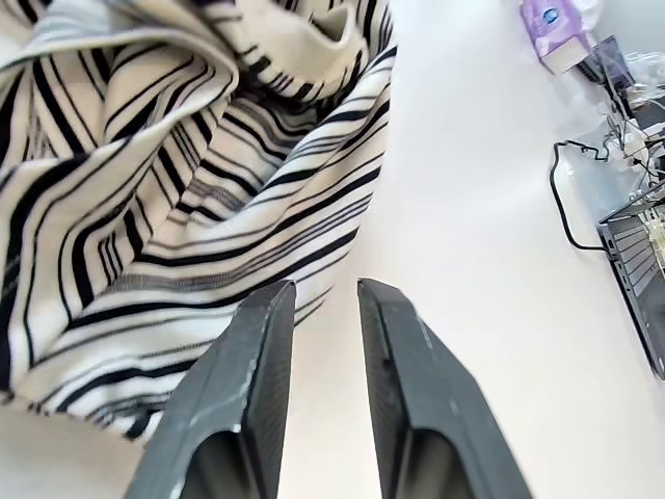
**Question:** Tell me how far into the scene the point at <274, 293> sits, measured from the camera. Answer in a sentence.
**Answer:** The point at <274, 293> appears at a camera distance of 0.083 meters.

**Question:** Where along the depth axis is the point at <264, 158>, counting from the camera? Answer in a sentence.
**Answer:** Relative to the camera, the point at <264, 158> sits at a depth of 0.150 meters.

**Question:** Depth of the point at <96, 187> from the viewer? Tell me briefly.
**Answer:** The camera depth at the point at <96, 187> is 0.100 meters.

**Question:** What distance separates the point at <323, 236> from the camera? Answer in a sentence.
**Answer:** Measured from the camera, the point at <323, 236> is 0.145 meters away.

**Question:** Camera distance of the point at <524, 57>? Answer in a sentence.
**Answer:** The camera is separated from the point at <524, 57> by 0.468 meters.

**Question:** In three-dimensional space, how far apart are the point at <524, 57> and the point at <96, 187>? Answer in a sentence.
**Answer:** The distance separating the point at <524, 57> and the point at <96, 187> is roughly 0.591 meters.

**Question:** Give me the depth of the point at <65, 473>. Answer in a sentence.
**Answer:** The z-distance from the camera to the point at <65, 473> is 0.089 meters.

